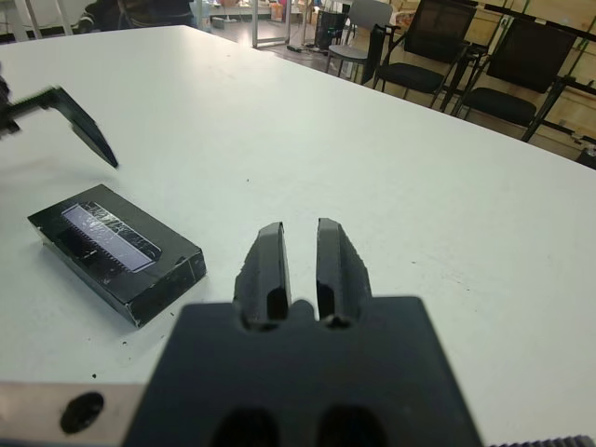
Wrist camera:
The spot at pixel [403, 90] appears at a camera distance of 2256mm.
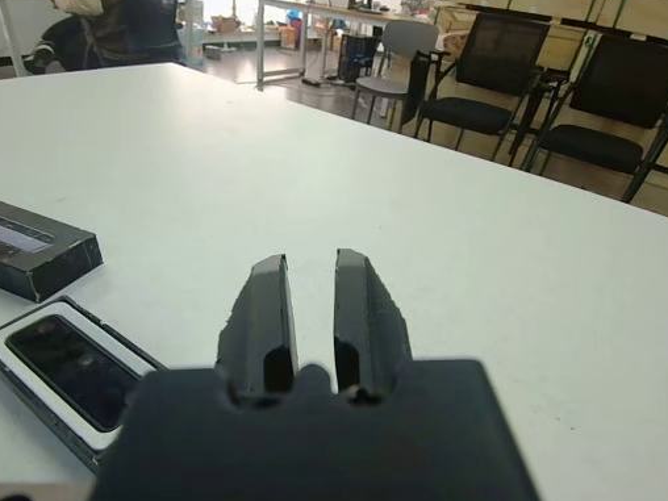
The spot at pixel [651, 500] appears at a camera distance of 192mm.
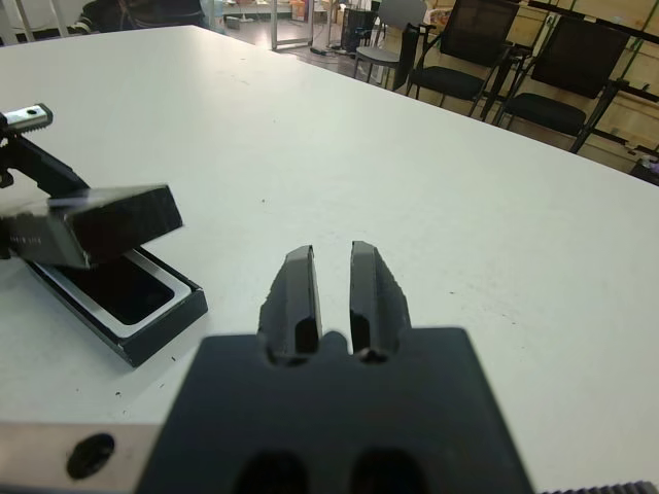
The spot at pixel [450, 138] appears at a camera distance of 464mm.
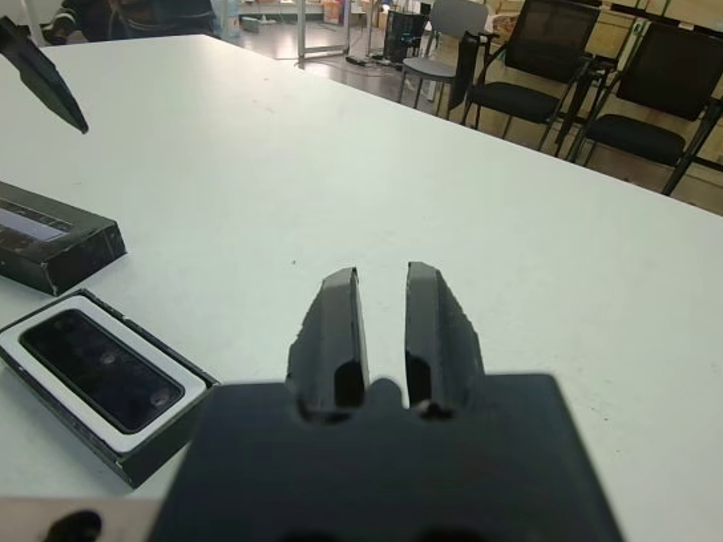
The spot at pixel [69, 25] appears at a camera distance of 2237mm.
